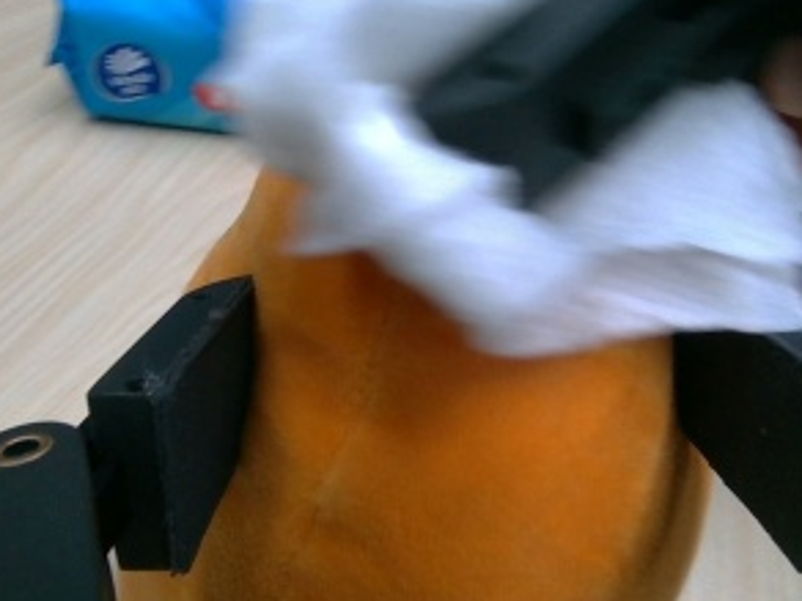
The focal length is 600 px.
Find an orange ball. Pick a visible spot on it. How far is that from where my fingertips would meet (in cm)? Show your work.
Where the fingertips would meet: pixel (462, 314), depth ≈ 11.4 cm
Orange ball: pixel (435, 451), depth ≈ 7.3 cm
Forward = object depth - fingertip depth = 7.3 - 11.4 = -4.1 cm
Right of the fingertips ≈ -0.7 cm
Down from the fingertips ≈ 1.4 cm
Straight-line distance = √(forward² + right² + down²) = √((-4.1)² + (-0.7)² + 1.4²) = 4.4 cm
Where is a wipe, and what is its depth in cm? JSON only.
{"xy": [655, 245], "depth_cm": 7.5}
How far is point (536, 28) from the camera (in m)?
0.06
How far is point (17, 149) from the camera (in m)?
0.29
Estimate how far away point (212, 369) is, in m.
0.07
